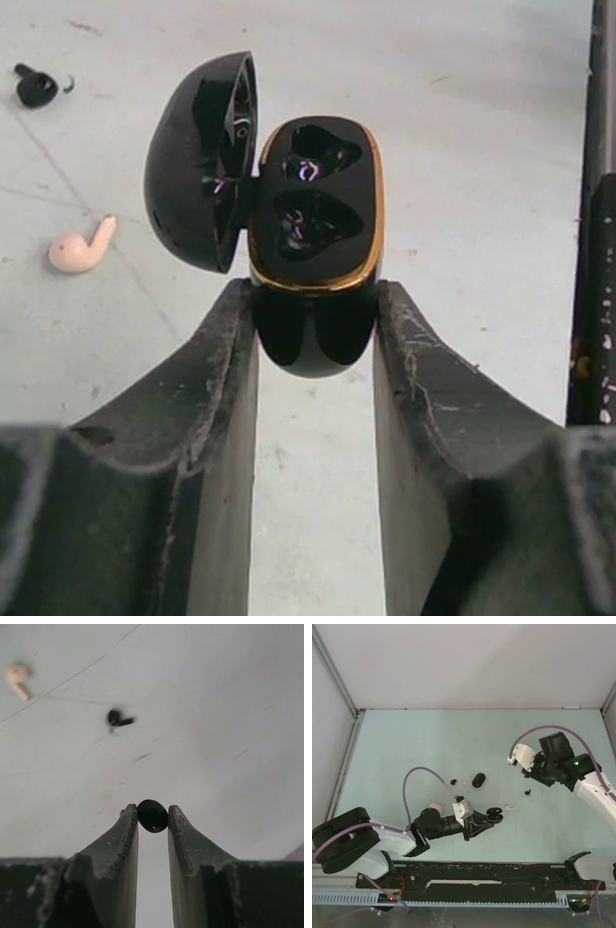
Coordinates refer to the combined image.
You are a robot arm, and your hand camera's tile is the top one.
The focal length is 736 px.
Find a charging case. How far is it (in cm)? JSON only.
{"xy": [311, 225], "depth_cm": 12.3}
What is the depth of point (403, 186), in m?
0.341
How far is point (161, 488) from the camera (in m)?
0.054
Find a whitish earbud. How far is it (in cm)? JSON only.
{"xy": [80, 248], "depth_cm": 28.7}
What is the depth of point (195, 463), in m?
0.067
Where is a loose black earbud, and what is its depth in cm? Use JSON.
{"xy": [35, 84], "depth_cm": 33.9}
